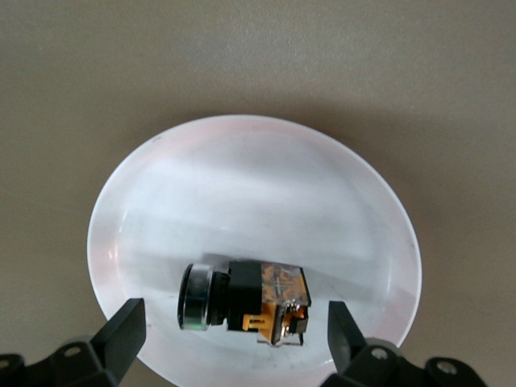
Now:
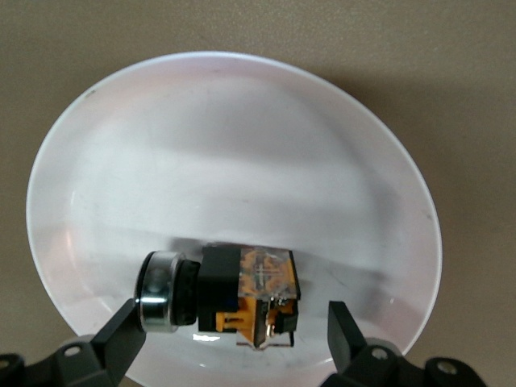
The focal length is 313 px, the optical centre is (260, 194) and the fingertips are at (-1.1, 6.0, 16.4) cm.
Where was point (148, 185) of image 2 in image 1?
[187, 209]
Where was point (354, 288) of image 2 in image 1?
[351, 300]
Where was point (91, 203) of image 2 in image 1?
[137, 221]
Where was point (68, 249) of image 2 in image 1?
[114, 258]
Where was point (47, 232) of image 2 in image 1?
[101, 243]
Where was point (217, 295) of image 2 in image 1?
[245, 300]
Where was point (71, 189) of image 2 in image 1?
[124, 209]
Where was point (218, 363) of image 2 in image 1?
[232, 363]
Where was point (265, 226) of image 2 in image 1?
[281, 247]
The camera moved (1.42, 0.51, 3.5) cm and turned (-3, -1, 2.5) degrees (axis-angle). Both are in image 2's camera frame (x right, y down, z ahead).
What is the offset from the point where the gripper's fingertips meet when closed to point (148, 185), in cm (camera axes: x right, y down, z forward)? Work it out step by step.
In image 1: (187, 209)
Lens distortion: small
With the camera's turn undone = (187, 209) rotated by (3, 1, -2.5) degrees = (193, 196)
Parallax in x = 193 - 148 = 45 px
Pixels from centre = 193 - 260 = -67 px
Depth = (focal length * move right - pixels from centre * move ahead) / parallax = (313 * 1.42 - (-67) * 3.5) / 45 = (444.46 - (-234.5)) / 45 = 678.96 / 45 = 15.1 cm
Right of the camera = (x - centre x) * depth / focal length = (148 - 260) * 15.1 / 313 = -5.4 cm
Down from the camera = (y - centre y) * depth / focal length = (185 - 194) * 15.1 / 313 = -0.4 cm
Offset = (right, down, depth) - fingertips = (-5.4, -0.4, 15.1) - (-1.1, 6.0, 16.4) = (-4.3, -6.4, -1.3) cm
Between the fingers? no
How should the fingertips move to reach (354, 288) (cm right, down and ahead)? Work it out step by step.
In image 1: (351, 300)
Lens distortion: small, but there's too little parallax to triangulate reliably
Depth ≈ 15.1 cm
Right of the camera = (x - centre x) * depth / focal length = (354 - 260) * 15.1 / 313 = 4.5 cm
Down from the camera = (y - centre y) * depth / focal length = (288 - 194) * 15.1 / 313 = 4.5 cm
Offset = (right, down, depth) - fingertips = (4.5, 4.5, 15.1) - (-1.1, 6.0, 16.4) = (5.6, -1.5, -1.3) cm
Between the fingers? no
